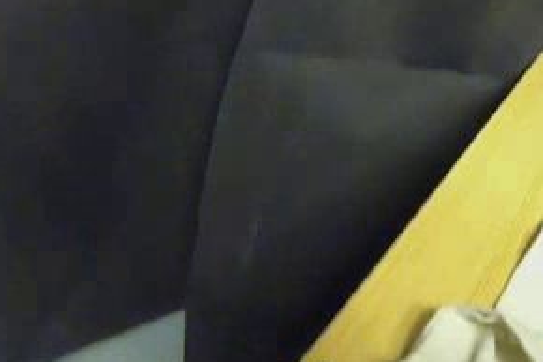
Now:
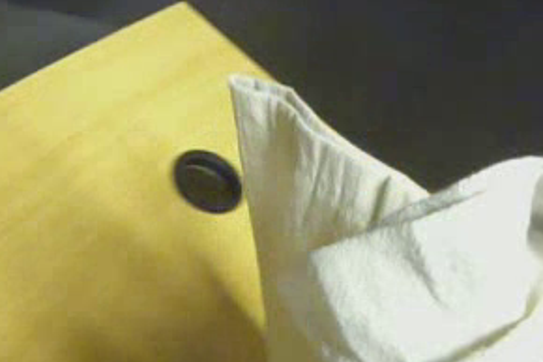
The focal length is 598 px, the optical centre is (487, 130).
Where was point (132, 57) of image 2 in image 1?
[537, 106]
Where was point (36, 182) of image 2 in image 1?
[517, 220]
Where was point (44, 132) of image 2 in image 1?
[501, 176]
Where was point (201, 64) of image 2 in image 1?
out of view
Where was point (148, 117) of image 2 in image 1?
out of view
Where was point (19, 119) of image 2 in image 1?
[477, 167]
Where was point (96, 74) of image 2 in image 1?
[510, 121]
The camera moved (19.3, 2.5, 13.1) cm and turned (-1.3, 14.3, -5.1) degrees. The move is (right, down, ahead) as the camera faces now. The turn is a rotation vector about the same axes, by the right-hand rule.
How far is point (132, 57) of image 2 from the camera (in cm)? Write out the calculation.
In image 1: (537, 106)
Lens distortion: too large to triangulate
Estimated depth ≈ 43.2 cm
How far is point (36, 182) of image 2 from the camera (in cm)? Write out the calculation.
In image 1: (517, 220)
Lens distortion: too large to triangulate
Estimated depth ≈ 30.1 cm
